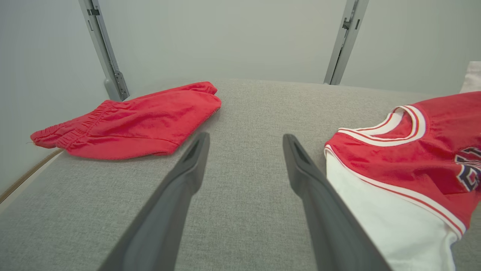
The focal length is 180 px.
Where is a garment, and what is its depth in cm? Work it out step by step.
Position in the image: (142, 126)
Opposite edges: (40, 146), (215, 112)
Size in the image = sqrt((215 - 40)**2 + (146 - 112)**2) = 178 px
Real size ~ 27.8 cm
Depth = focal length * real size / size in the image = 180 * 27.8 / 178 = 28.1 cm
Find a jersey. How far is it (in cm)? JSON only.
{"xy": [413, 155], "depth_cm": 22.5}
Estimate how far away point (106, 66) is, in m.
0.747
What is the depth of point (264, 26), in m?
0.718
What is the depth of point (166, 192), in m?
0.068
